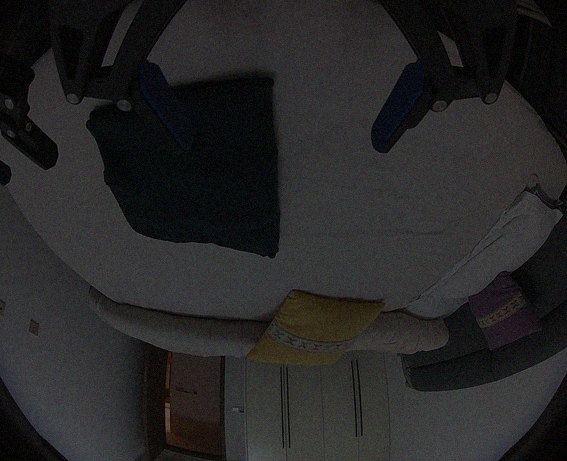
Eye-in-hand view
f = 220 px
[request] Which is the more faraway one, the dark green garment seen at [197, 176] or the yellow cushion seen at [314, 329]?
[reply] the yellow cushion
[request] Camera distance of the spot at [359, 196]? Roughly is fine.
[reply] 325 millimetres
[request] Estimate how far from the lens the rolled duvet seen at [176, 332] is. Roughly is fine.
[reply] 697 millimetres
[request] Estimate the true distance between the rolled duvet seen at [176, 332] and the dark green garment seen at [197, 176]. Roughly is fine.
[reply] 761 millimetres
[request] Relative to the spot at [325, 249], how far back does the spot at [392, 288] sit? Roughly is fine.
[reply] 211 millimetres
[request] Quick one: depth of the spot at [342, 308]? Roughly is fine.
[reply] 632 millimetres
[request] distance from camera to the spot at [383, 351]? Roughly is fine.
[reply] 876 millimetres
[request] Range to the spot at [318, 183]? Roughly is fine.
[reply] 301 millimetres
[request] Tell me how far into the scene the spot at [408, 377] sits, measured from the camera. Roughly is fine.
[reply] 1137 millimetres
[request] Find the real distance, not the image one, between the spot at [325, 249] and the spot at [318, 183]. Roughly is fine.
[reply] 176 millimetres
